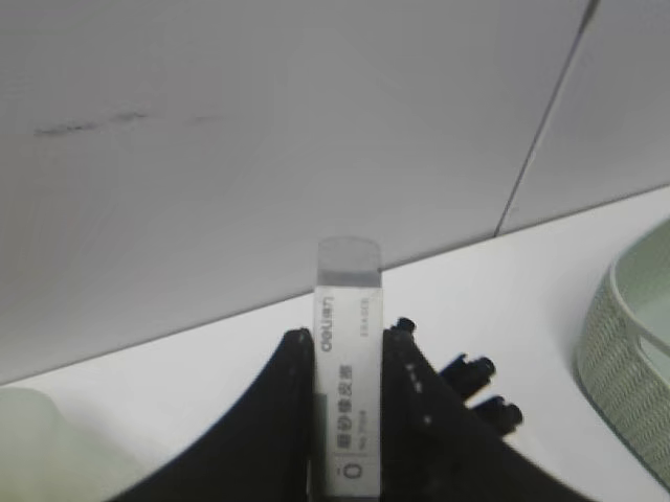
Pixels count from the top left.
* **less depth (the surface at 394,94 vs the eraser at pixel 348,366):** eraser at pixel 348,366
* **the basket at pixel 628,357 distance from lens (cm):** 26.2
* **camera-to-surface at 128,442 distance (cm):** 27.8
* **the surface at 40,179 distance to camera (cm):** 21.7
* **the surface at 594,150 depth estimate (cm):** 37.5
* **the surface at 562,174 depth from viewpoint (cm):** 37.9
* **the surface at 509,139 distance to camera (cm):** 32.7
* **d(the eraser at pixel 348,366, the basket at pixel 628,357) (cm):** 21.8
